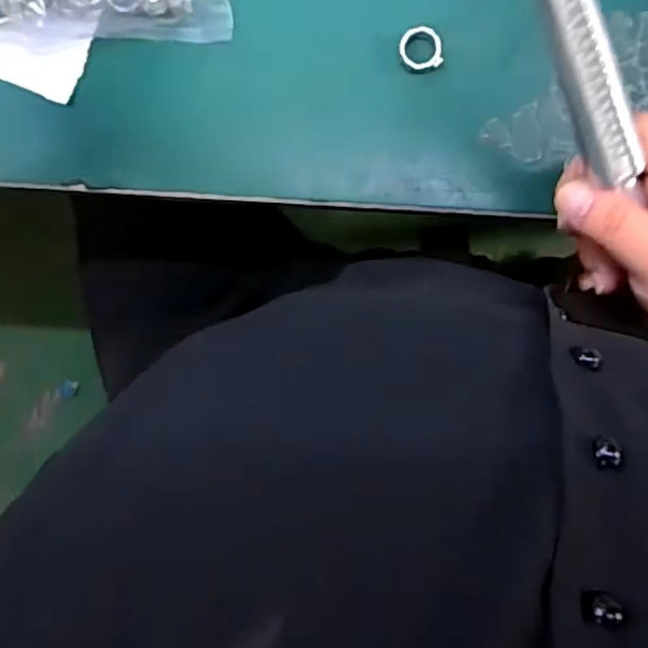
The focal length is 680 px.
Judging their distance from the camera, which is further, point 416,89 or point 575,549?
point 416,89

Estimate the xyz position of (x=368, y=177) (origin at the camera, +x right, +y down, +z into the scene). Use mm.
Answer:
(23, -76, 350)

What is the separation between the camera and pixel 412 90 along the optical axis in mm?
345

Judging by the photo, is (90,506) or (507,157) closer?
(90,506)

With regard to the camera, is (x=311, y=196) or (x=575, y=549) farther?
(x=311, y=196)

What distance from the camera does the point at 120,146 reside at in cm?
36.4

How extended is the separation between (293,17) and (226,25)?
3.4 cm

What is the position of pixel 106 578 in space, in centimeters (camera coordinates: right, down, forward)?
(-5.5, 6.5, 17.4)

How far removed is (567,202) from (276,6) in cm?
18.1

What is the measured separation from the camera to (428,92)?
34.5 cm

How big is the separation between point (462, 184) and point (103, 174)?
0.189 m

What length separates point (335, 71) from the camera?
1.141 feet

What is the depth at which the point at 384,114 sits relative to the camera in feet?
1.136

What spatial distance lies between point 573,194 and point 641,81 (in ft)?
0.352

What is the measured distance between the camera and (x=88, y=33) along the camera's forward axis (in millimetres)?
360

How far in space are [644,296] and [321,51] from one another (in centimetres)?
19.9

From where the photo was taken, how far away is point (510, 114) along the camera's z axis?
34.5cm

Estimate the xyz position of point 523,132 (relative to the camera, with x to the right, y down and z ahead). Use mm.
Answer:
(103, -98, 344)

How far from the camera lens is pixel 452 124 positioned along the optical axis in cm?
34.7

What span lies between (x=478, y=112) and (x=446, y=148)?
25mm

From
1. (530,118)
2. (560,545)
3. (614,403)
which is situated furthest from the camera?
(530,118)

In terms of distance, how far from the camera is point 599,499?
0.639 feet

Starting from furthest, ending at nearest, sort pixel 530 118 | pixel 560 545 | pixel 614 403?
pixel 530 118 > pixel 614 403 > pixel 560 545
